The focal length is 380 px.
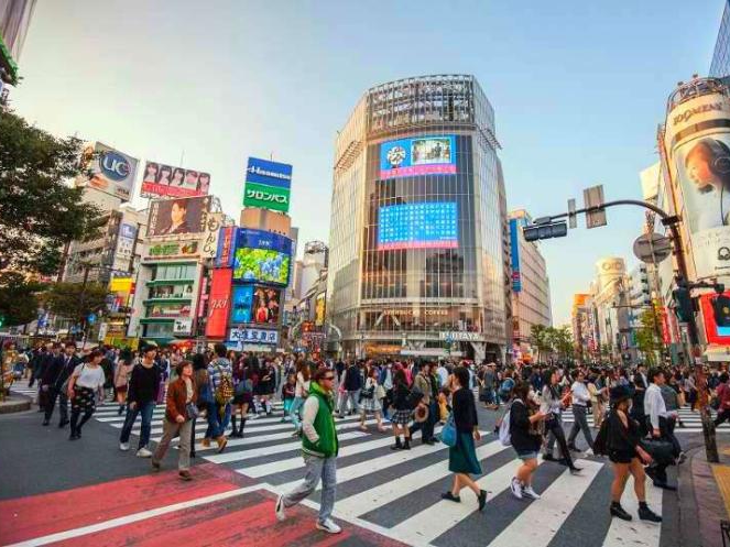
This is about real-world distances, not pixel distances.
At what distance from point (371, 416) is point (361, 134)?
59510mm

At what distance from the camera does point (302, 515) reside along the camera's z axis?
15.6ft

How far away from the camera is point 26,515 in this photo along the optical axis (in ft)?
14.3

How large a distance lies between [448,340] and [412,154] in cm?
3473

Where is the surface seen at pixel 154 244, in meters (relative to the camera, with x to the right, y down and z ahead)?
(-32.06, -4.41, 57.94)

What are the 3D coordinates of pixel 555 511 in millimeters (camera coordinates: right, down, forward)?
(2643, 3292, 5220)

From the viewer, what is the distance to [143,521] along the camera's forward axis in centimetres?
439

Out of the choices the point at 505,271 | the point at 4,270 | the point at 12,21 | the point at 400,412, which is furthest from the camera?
the point at 505,271

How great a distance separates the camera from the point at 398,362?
43.7ft

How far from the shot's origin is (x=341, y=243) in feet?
229

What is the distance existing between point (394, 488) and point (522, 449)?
2.05 m

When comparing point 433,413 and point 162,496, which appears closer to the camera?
point 162,496

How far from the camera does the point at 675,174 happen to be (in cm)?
4197

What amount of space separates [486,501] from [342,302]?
60660mm

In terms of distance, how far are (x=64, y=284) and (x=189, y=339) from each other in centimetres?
1575

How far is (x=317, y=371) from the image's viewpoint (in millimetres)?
4752

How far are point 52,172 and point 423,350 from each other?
44.9 m

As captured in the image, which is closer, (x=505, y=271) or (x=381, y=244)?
(x=381, y=244)

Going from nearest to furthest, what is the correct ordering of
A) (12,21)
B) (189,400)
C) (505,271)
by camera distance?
(189,400)
(12,21)
(505,271)

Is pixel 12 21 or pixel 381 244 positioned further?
pixel 381 244

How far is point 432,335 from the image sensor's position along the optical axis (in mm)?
52184

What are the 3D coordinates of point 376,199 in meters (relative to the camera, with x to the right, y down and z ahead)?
(1.81, -11.89, 60.63)

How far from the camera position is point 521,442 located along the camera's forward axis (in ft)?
18.7
